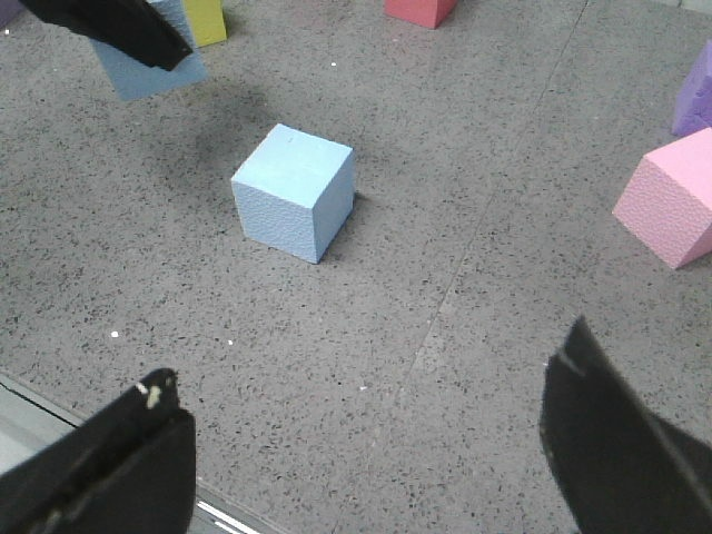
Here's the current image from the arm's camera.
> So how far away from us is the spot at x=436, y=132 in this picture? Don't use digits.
Forty-seven centimetres.
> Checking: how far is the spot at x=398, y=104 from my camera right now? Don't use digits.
Forty-nine centimetres.
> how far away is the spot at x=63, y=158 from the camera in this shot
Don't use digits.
Forty-five centimetres.
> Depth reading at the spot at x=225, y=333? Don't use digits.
Thirty-five centimetres.
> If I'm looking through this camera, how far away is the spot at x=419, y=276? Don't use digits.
Thirty-eight centimetres.
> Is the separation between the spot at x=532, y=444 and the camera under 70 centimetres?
Yep.
